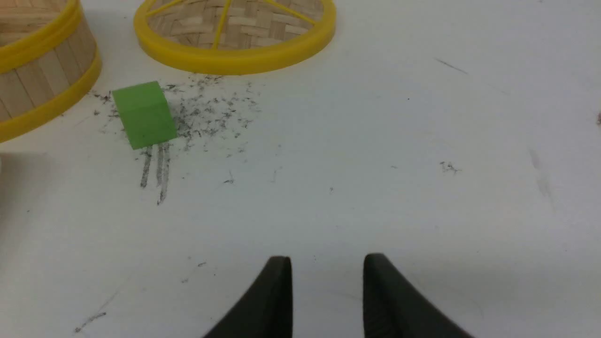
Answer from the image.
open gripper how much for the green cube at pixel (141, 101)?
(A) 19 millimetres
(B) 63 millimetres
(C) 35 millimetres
(C)
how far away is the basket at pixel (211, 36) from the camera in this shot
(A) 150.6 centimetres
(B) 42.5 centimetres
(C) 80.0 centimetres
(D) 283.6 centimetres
(B)
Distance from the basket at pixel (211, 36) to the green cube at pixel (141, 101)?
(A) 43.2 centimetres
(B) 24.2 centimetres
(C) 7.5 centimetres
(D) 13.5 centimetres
(D)
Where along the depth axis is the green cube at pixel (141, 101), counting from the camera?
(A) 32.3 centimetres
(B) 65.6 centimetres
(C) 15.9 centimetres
(A)
